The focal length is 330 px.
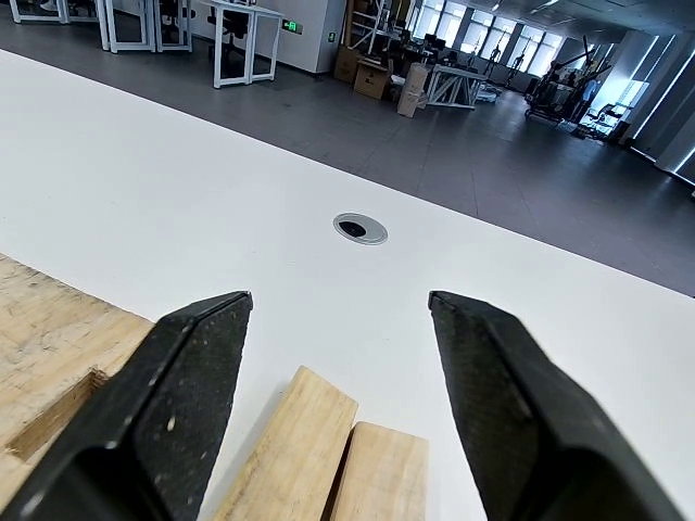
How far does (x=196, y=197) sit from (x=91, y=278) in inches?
5.12

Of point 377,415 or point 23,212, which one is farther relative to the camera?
point 23,212

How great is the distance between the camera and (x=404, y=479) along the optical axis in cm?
13.9

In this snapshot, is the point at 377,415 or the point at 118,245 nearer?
the point at 377,415

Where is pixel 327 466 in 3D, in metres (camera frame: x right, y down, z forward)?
(-0.006, 0.076, 0.137)

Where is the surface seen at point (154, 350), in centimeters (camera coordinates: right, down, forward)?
(-3.6, 1.3, 6.4)

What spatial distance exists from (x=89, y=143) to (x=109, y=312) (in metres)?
0.281

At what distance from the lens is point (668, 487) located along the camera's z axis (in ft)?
0.632

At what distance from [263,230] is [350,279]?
0.092 metres

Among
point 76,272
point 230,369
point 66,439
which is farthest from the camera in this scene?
point 76,272

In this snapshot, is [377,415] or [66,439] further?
[377,415]

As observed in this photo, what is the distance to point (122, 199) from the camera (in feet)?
0.926

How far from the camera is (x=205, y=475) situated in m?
0.073

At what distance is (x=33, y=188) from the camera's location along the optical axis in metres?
0.264

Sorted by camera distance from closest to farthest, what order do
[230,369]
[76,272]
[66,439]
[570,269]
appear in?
[66,439], [230,369], [76,272], [570,269]

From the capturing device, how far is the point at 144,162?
1.112 feet

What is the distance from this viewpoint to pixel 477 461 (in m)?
0.072

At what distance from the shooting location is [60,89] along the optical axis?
0.430 metres

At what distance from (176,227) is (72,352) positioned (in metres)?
0.149

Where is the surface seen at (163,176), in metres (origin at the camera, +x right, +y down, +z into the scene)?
(-0.178, -0.104, 0.327)

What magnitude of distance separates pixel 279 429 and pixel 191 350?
9.0 centimetres

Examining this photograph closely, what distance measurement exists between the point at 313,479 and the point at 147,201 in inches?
10.55

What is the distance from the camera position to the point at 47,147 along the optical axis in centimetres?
31.7
